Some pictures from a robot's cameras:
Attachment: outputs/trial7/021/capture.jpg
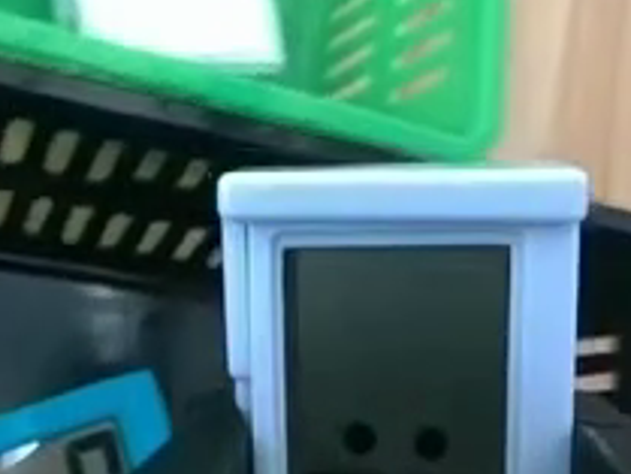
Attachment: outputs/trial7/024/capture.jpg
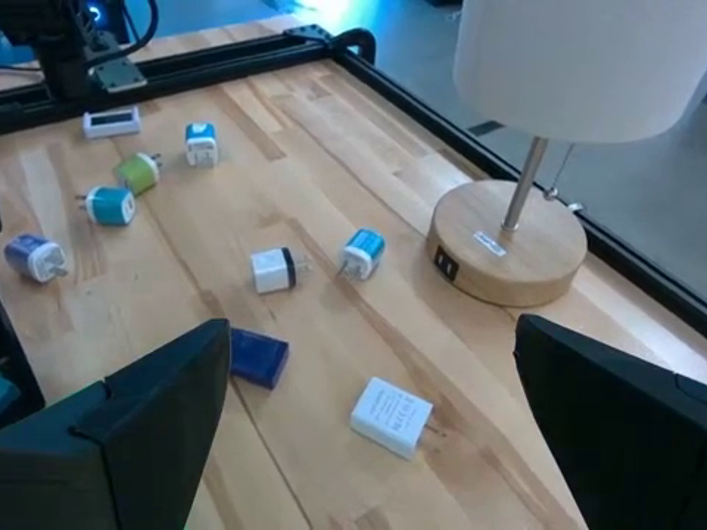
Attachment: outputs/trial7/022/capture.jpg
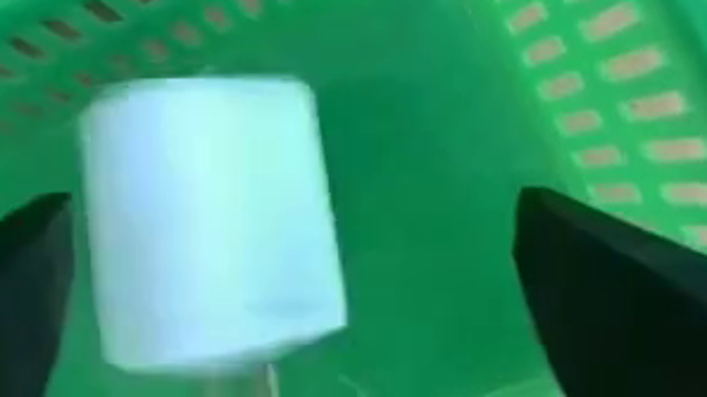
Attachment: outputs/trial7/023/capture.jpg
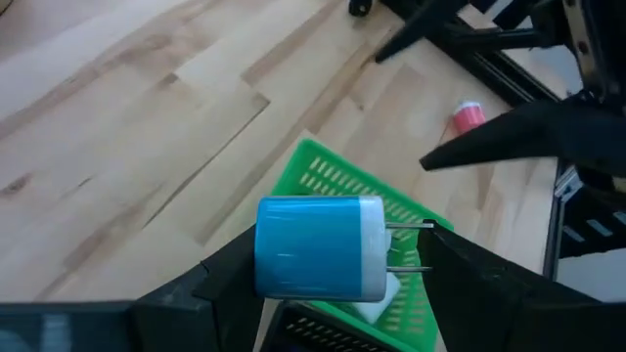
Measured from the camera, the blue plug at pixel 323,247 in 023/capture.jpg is 8.1 cm away.
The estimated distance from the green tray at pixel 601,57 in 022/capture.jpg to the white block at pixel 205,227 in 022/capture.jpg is 6.9 cm.
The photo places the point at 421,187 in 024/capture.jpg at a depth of 53.3 cm.
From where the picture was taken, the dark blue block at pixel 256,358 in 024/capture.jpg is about 35.2 cm away.
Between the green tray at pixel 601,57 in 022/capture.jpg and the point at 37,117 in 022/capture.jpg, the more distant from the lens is the point at 37,117 in 022/capture.jpg.
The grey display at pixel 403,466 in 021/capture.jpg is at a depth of 9.7 cm.
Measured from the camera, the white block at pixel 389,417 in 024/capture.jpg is 32.2 cm away.
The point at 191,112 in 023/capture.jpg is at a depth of 29.1 cm.
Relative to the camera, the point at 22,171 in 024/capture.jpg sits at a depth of 50.5 cm.
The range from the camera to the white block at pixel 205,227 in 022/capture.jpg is 12.9 cm.
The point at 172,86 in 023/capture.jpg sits 29.5 cm from the camera.
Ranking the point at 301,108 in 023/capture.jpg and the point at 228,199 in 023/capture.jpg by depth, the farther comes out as the point at 301,108 in 023/capture.jpg.
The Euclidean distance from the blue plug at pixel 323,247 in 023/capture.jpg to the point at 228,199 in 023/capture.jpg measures 20.4 cm.
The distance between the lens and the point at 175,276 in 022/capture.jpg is 12.9 cm.
